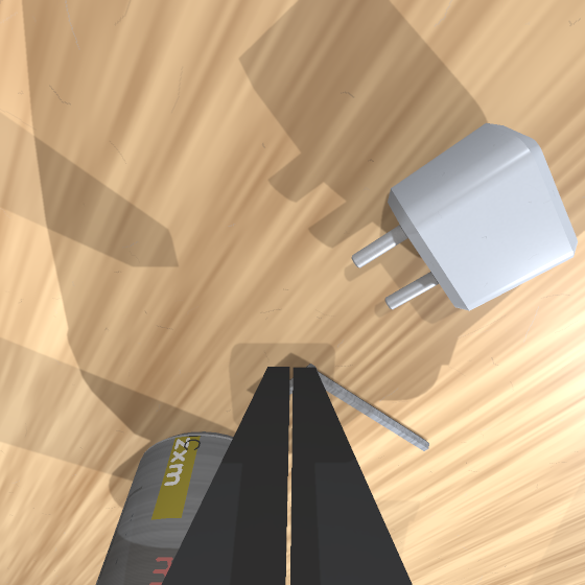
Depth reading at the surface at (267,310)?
13.6 centimetres

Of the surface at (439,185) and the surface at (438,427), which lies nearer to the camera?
the surface at (439,185)

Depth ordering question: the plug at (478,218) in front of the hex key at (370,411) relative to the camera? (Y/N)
Y

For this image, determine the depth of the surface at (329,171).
10.8 centimetres

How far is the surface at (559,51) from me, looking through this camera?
9.2 centimetres

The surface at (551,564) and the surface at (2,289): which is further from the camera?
the surface at (551,564)

